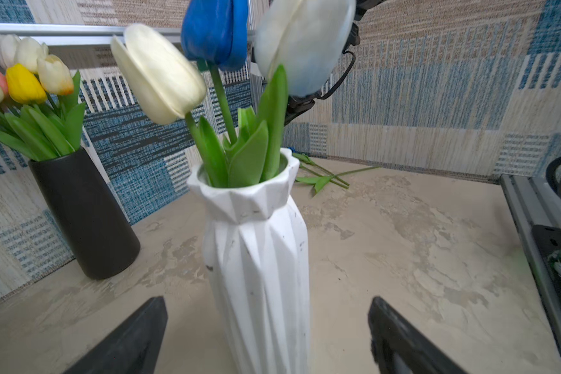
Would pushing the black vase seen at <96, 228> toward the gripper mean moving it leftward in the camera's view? No.
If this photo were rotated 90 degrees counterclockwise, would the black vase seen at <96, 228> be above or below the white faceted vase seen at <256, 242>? Below.
